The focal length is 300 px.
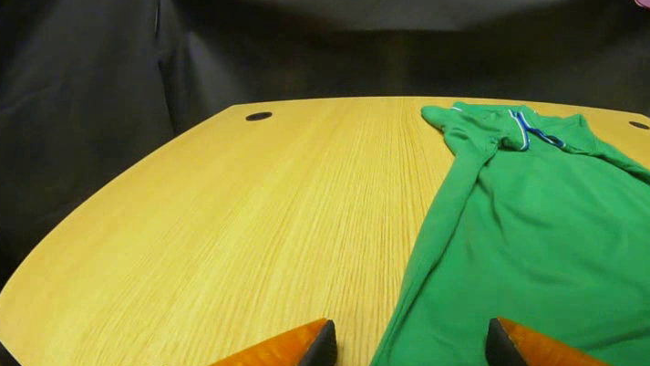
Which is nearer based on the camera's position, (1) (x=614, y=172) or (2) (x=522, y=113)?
(1) (x=614, y=172)

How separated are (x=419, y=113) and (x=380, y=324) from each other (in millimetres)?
419

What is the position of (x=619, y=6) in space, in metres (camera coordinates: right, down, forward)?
(0.618, -0.491, 0.278)

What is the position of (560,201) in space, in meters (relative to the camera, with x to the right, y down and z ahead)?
(0.210, 0.020, 0.201)

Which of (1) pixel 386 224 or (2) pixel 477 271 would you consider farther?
(1) pixel 386 224

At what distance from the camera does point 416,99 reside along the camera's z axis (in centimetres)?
56.6

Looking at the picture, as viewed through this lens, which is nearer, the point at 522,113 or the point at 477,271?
the point at 477,271

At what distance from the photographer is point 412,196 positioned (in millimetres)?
258

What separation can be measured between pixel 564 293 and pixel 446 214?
119 millimetres

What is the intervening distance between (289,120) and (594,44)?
72.2cm

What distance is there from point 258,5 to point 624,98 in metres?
0.955

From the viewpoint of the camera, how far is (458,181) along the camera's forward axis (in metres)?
0.258

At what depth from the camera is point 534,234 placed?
17.9 cm

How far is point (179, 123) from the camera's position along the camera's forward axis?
0.781 meters

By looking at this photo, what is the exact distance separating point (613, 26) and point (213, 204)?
0.874 metres

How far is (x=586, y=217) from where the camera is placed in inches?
6.83

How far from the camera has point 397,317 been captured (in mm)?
149

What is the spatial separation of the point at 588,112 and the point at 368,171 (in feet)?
1.739

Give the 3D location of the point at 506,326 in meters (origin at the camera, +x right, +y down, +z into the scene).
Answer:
(0.082, 0.081, 0.105)

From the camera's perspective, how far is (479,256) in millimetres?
177

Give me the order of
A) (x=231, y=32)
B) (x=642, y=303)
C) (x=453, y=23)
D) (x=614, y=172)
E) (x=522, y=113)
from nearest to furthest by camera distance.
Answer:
(x=642, y=303) → (x=614, y=172) → (x=522, y=113) → (x=453, y=23) → (x=231, y=32)

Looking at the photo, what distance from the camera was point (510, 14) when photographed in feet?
1.435

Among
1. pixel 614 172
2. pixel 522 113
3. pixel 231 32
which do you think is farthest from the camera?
pixel 231 32
